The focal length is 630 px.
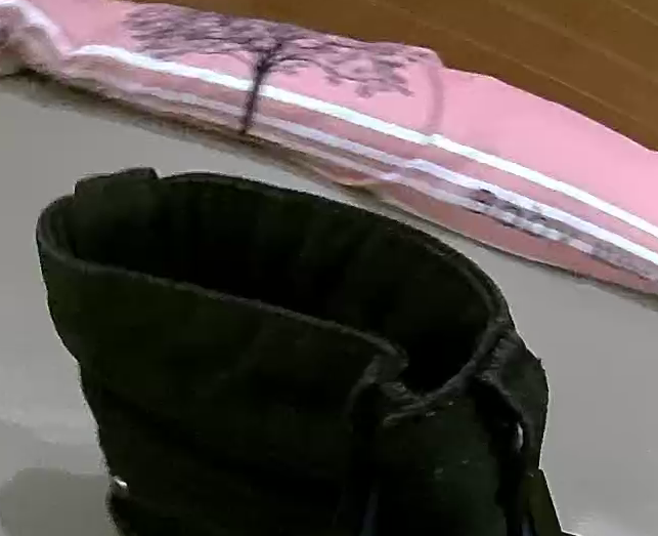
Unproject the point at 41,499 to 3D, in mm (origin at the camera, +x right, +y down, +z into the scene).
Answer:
(-138, 102, 258)

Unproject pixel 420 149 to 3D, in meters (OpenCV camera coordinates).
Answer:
(0.069, -0.093, 0.483)

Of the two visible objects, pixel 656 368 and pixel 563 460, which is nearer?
pixel 563 460

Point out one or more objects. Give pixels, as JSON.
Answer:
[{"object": "waistband", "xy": [278, 283]}]

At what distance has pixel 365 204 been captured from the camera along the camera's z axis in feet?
1.71

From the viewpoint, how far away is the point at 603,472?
36.1cm

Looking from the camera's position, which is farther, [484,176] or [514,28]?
[514,28]

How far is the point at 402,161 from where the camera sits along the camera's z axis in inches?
19.23

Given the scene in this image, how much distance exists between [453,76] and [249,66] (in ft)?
0.56

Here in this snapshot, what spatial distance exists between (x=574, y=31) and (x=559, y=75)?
0.05 m

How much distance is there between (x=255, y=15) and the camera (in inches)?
25.43

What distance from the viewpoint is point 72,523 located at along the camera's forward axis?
0.836 ft

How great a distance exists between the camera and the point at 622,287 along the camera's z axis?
1.769ft

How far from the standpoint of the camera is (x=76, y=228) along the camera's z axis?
0.15m

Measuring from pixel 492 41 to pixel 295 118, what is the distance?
257 mm

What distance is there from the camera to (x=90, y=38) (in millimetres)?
479

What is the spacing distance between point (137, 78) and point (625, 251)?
1.427 feet

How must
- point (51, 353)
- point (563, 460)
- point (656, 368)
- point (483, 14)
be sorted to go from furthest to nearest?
point (483, 14), point (656, 368), point (563, 460), point (51, 353)
